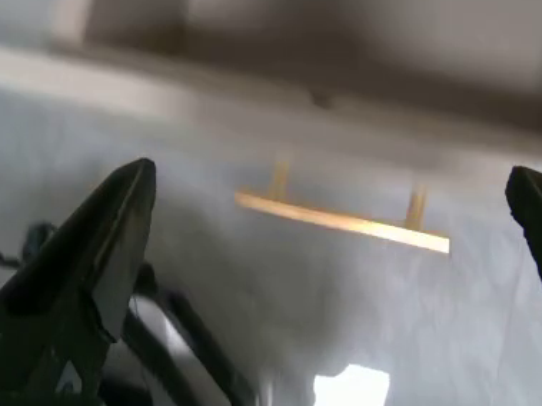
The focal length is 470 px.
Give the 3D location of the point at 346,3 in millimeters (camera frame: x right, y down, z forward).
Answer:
(63, -166, 380)

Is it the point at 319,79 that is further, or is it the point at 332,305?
the point at 332,305

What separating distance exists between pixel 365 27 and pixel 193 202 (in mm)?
447

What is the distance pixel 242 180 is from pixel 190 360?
293mm

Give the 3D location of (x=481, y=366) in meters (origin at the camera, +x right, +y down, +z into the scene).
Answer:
(0.314, 0.245, 0.685)

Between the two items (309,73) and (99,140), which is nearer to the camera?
(309,73)

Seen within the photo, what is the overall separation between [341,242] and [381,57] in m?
0.382

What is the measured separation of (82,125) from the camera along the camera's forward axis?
0.787 meters

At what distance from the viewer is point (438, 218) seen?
2.354 ft

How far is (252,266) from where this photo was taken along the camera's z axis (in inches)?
28.94

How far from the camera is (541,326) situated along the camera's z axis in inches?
26.78

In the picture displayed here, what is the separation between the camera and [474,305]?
689 millimetres

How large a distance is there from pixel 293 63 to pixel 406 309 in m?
0.456

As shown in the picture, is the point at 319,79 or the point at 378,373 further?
the point at 378,373

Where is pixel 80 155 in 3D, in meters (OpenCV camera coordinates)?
(-0.312, -0.079, 0.787)

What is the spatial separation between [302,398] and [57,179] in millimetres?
531

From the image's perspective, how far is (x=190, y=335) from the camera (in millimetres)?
563

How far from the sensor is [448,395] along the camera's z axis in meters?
0.689

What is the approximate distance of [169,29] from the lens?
36.8 centimetres

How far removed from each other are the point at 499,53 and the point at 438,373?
504mm

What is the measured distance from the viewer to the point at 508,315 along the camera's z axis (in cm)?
68.4
